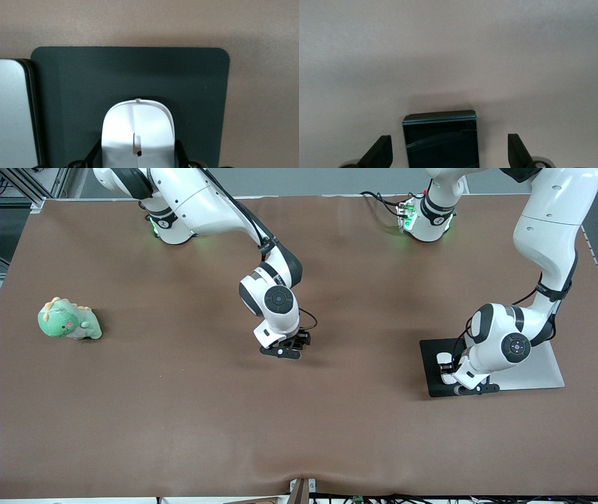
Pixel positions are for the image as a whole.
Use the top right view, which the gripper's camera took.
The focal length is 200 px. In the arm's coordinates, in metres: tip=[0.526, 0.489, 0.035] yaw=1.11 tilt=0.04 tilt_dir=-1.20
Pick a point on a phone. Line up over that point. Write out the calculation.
Phone: at (442, 149)
Where the gripper would land: (451, 130)
Gap right in the picture ≈ -0.008 m
Gap up in the picture ≈ -0.020 m
Picture right, in the arm's axes = (cos(yaw), sin(yaw)) = (cos(1.11), sin(1.11)) = (0.445, 0.896)
Picture up, in the arm's axes = (-sin(yaw), cos(yaw)) = (-0.896, 0.445)
Move = gap right × picture right + gap up × picture up = -0.008 × (0.445, 0.896) + (-0.020) × (-0.896, 0.445) = (0.014, -0.016) m
Goal = tip + move = (0.526, 0.489) + (0.014, -0.016) = (0.540, 0.473) m
Length of the move = √(0.014² + (-0.016)²) = 0.021 m
Already lined up (within 0.02 m)? 0.021 ≥ 0.02, so no
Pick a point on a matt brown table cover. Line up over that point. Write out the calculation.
Matt brown table cover: at (461, 20)
Where the gripper would land: (451, 130)
Gap right in the picture ≈ 0.010 m
Gap up in the picture ≈ 0.099 m
Picture right, in the arm's axes = (cos(yaw), sin(yaw)) = (cos(1.11), sin(1.11)) = (0.445, 0.896)
Picture up, in the arm's axes = (-sin(yaw), cos(yaw)) = (-0.896, 0.445)
Move = gap right × picture right + gap up × picture up = 0.010 × (0.445, 0.896) + 0.099 × (-0.896, 0.445) = (-0.084, 0.053) m
Goal = tip + move = (0.526, 0.489) + (-0.084, 0.053) = (0.442, 0.542) m
Length of the move = √((-0.084)² + 0.053²) = 0.099 m
Already lined up (within 0.02 m)? 0.099 ≥ 0.02, so no
